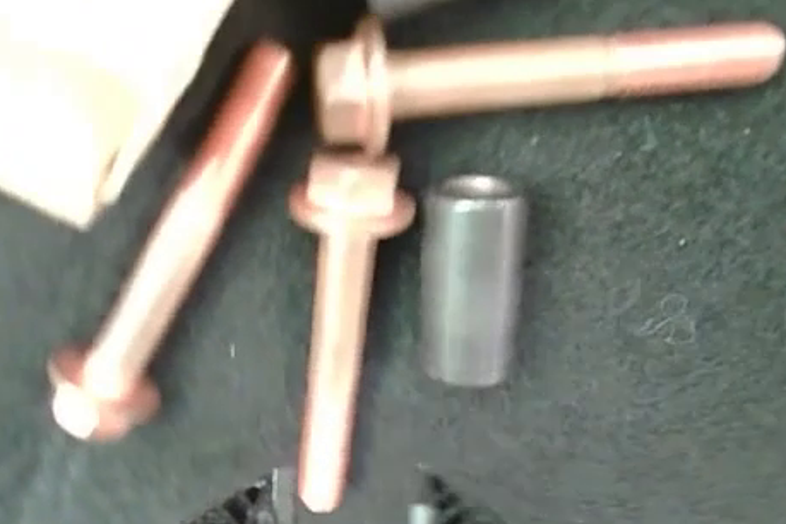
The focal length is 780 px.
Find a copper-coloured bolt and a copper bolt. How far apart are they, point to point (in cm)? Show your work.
Copper-coloured bolt: at (350, 199), depth ~ 11.8 cm
Copper bolt: at (105, 394), depth ~ 13.4 cm
Difference across the image ~ 5.2 cm
Depth difference = 13.4 - 11.8 = 1.6 cm
Total distance = sqrt(difference across the image**2 + depth difference**2) = sqrt(5.2**2 + 1.6**2) = 5.4 cm
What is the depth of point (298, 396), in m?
0.150
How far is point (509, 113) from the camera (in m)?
0.124
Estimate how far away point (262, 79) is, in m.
0.112
